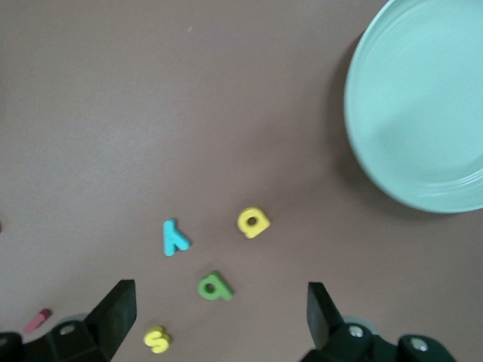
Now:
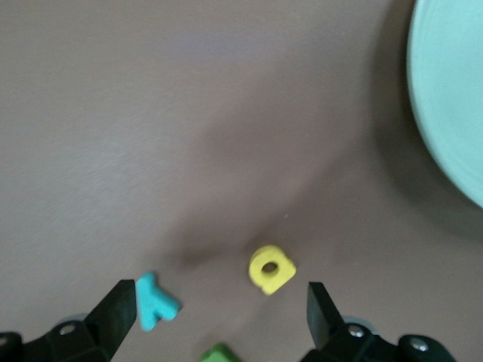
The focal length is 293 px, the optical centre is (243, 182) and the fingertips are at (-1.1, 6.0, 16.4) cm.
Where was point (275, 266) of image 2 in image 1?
[255, 220]
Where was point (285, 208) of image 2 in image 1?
[265, 183]
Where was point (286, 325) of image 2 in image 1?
[260, 261]
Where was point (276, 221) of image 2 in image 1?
[258, 191]
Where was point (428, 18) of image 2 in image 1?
[358, 84]
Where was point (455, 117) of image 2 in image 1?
[378, 140]
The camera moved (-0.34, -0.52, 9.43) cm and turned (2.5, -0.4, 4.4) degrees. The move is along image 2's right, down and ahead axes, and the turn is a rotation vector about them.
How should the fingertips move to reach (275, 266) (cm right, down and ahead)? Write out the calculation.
Match in image 1: (255, 220)
Lens distortion: small
Without the rotation = (255, 220) rotated by (-2.5, 0.4, -4.4) degrees = (261, 232)
Parallax in y = 232 - 266 = -34 px
Pixels from centre = 232 - 182 = 50 px
Depth = (focal length * move down - pixels from centre * move ahead) / parallax = (293 * (-0.52) - 50 * 9.43) / (-34) = (-152.36 - 471.5) / (-34) = -623.86 / (-34) = 18.3 cm
Right of the camera = (x - centre x) * depth / focal length = (275 - 243) * 18.3 / 293 = 2.0 cm
Down from the camera = (y - centre y) * depth / focal length = (266 - 182) * 18.3 / 293 = 5.2 cm
Offset = (right, down, depth) - fingertips = (2.0, 5.2, 18.3) - (-1.1, 6.0, 16.4) = (3.1, -0.8, 1.9) cm
Would closing now pinch that exact spot? no
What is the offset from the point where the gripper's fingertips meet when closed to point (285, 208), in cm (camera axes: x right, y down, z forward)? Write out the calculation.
Match in image 1: (265, 183)
Lens distortion: small, but the shift is too small to rely on once the turn is undone
Depth by eye ≈ 18.1 cm
Right of the camera = (x - centre x) * depth / focal length = (285 - 243) * 18.1 / 293 = 2.6 cm
Down from the camera = (y - centre y) * depth / focal length = (208 - 182) * 18.1 / 293 = 1.6 cm
Offset = (right, down, depth) - fingertips = (2.6, 1.6, 18.1) - (-1.1, 6.0, 16.4) = (3.7, -4.4, 1.7) cm
Would closing now pinch that exact spot? no
